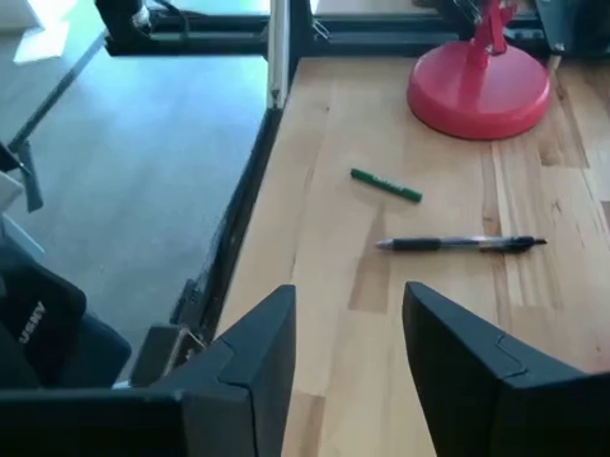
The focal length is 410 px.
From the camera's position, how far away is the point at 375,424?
27.6cm

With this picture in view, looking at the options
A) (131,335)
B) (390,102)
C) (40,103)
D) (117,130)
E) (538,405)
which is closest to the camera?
(538,405)

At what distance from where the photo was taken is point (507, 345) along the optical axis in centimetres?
6.8

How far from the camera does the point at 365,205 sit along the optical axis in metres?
0.39

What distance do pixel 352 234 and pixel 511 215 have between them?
14.2cm

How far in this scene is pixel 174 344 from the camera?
268 millimetres

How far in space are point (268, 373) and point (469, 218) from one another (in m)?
0.34

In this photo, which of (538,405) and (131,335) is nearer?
(538,405)

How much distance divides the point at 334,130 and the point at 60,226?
1324 millimetres

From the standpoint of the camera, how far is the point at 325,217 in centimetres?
38.1

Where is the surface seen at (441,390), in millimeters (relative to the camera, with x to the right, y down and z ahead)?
(26, 31, 79)

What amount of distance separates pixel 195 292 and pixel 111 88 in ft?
6.20

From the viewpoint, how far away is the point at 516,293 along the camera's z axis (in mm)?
320

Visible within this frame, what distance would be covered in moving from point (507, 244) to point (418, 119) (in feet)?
0.57

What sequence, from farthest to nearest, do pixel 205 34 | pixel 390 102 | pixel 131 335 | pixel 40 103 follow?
1. pixel 40 103
2. pixel 131 335
3. pixel 205 34
4. pixel 390 102

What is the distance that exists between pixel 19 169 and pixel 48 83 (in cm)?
59.7

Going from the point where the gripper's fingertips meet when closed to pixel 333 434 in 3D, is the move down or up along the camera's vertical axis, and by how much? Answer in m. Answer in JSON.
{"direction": "down", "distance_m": 0.120}

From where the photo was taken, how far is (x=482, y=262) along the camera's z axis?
0.34 metres

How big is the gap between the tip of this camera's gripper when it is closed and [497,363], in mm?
50

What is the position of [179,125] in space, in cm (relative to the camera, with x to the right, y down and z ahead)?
(-50.8, -42.1, 167.9)

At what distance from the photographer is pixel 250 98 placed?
1.74 metres

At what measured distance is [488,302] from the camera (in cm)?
31.8

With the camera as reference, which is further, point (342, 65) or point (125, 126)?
point (125, 126)

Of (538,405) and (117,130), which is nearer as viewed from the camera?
(538,405)

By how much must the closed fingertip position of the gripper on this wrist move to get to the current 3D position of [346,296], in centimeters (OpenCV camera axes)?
(2.2, 3.6, 22.4)

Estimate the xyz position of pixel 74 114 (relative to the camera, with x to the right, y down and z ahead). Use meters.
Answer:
(-1.001, -0.494, 1.788)

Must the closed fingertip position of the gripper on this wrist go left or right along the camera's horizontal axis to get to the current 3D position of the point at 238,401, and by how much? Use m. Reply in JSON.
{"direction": "left", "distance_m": 0.020}
